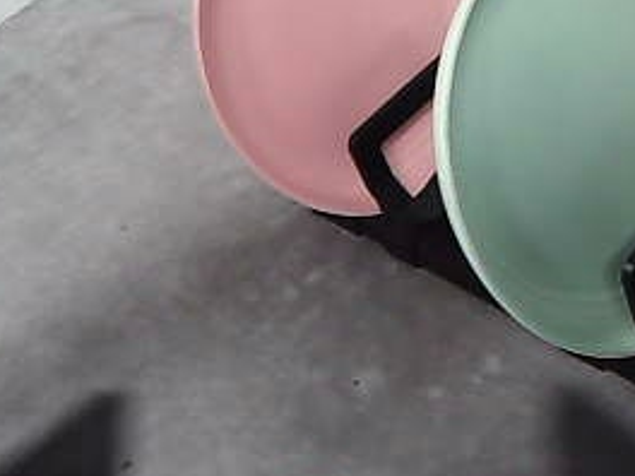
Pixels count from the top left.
- the spot at (167, 373) observed depth: 58.1 cm
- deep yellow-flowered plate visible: No
- pink plate (x, y): (342, 10)
- the spot at (388, 381) camera range: 52.5 cm
